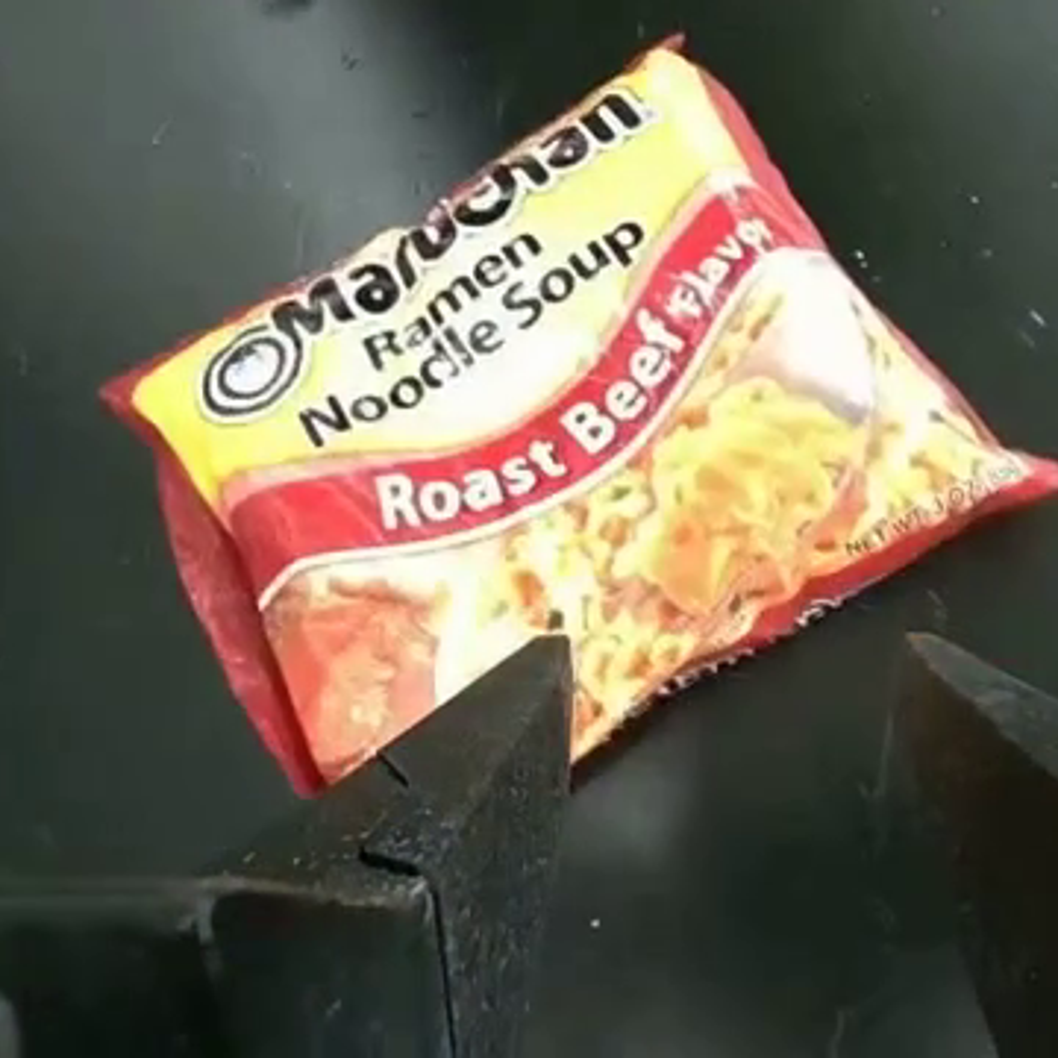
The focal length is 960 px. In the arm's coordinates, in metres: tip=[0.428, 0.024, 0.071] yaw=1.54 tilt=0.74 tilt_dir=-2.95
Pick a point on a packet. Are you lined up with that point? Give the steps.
Packet: at (583, 424)
Going straight down, the gripper lands at: (799, 758)
Offset right in the picture ≈ -0.031 m
Offset up in the picture ≈ 0.051 m
Picture right, in the arm's axes = (cos(yaw), sin(yaw)) = (cos(1.54), sin(1.54)) = (0.031, 1.000)
Picture up, in the arm's axes = (-sin(yaw), cos(yaw)) = (-1.000, 0.031)
Move = offset right × picture right + offset up × picture up = -0.031 × (0.031, 1.000) + 0.051 × (-1.000, 0.031) = (-0.052, -0.029) m
Goal = tip + move = (0.428, 0.024) + (-0.052, -0.029) = (0.376, -0.005) m
Distance to move = √((-0.052)² + (-0.029)²) = 0.060 m
Lined up (within 0.02 m)? 0.060 ≥ 0.02, so no
